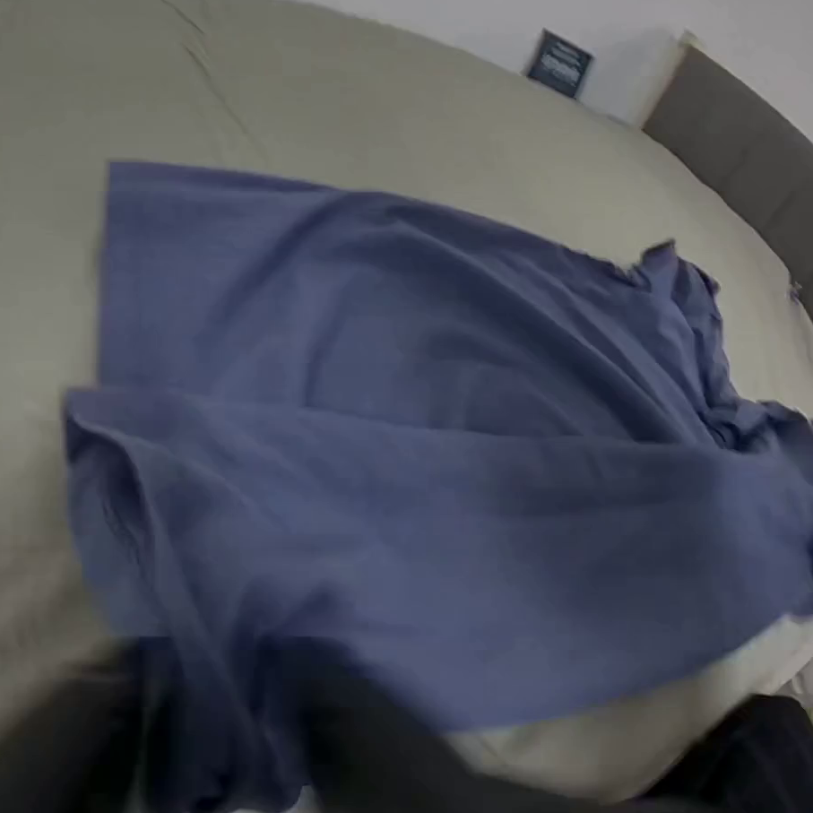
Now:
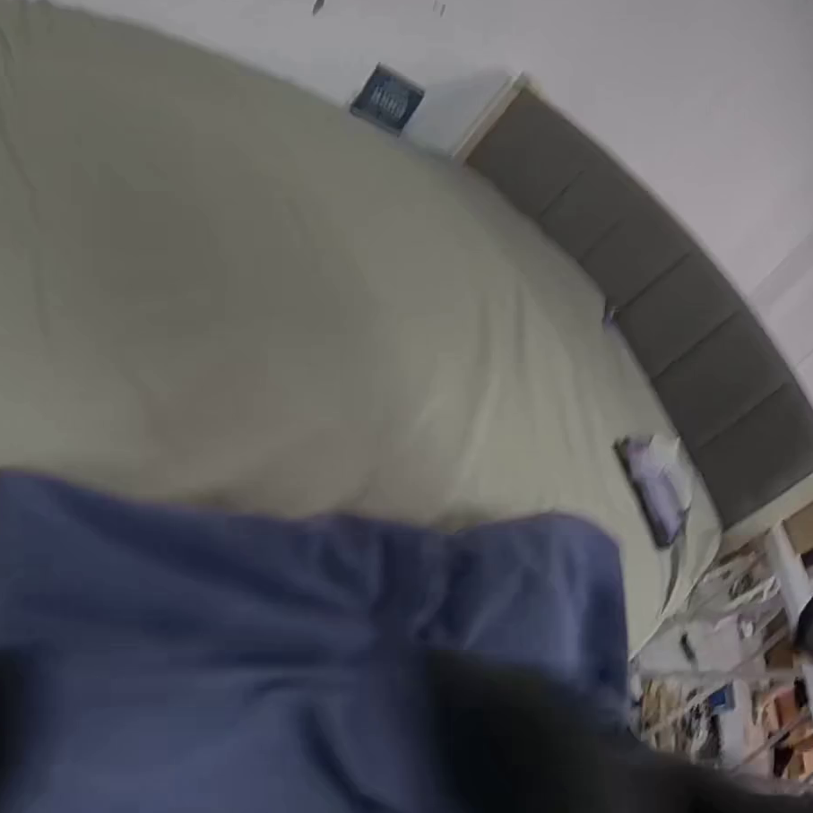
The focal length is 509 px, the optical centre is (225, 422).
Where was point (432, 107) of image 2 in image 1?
[602, 71]
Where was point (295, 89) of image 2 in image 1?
[470, 59]
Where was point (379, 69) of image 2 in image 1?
[545, 34]
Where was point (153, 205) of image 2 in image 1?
[370, 165]
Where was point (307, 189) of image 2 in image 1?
[503, 153]
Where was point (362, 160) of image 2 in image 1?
[547, 126]
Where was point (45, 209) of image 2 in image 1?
[275, 166]
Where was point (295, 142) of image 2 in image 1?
[483, 110]
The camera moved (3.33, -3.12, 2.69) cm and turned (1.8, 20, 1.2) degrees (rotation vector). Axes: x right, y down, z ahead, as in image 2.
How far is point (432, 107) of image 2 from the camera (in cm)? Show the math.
Same point in image 1: (602, 71)
Lens distortion: too large to triangulate
Depth by eye ≈ 112.9 cm
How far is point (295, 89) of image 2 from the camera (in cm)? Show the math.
Same point in image 1: (470, 59)
Lens distortion: too large to triangulate
Depth by eye ≈ 83.5 cm
